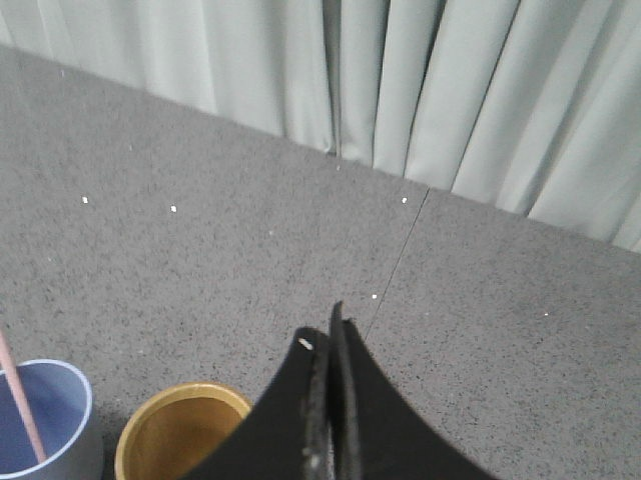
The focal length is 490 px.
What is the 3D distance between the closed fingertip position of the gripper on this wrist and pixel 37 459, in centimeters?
31.7

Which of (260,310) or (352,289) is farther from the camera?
(352,289)

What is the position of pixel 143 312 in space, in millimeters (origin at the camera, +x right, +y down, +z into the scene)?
(-174, 84, 497)

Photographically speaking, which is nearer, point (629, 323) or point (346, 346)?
point (346, 346)

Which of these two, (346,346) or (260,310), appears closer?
(346,346)

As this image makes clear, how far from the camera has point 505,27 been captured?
1.806 feet

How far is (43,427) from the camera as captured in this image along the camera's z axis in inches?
14.24

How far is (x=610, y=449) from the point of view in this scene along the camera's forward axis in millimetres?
443

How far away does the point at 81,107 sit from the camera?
29.95 inches

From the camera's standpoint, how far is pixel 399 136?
68.2cm

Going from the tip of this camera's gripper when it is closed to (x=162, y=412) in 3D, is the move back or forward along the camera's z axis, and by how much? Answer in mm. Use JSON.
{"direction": "forward", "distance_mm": 184}

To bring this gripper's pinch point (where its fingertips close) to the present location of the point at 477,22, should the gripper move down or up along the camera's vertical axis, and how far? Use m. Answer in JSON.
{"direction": "up", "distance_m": 0.262}

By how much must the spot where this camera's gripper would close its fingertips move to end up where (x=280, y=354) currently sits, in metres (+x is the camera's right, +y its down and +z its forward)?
(-0.038, 0.090, 0.362)

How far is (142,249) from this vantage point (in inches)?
22.05

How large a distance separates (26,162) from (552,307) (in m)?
0.677

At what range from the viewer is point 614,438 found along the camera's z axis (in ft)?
1.483

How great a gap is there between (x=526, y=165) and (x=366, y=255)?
250mm

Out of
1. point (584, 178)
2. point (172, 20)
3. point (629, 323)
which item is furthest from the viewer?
point (172, 20)

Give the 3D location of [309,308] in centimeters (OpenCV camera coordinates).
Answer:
(-0.8, 8.5, 52.4)

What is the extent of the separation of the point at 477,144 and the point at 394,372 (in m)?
0.327

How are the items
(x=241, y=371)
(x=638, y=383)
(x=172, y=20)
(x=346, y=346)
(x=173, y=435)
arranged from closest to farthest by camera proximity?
(x=346, y=346) < (x=173, y=435) < (x=241, y=371) < (x=638, y=383) < (x=172, y=20)

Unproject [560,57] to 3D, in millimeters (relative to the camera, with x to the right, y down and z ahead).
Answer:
(276, -195, 566)

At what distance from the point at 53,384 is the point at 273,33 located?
512mm

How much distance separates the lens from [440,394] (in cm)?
46.6

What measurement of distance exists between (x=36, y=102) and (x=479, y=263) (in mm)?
684

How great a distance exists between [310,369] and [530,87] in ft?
1.936

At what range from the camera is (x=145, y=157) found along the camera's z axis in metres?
0.687
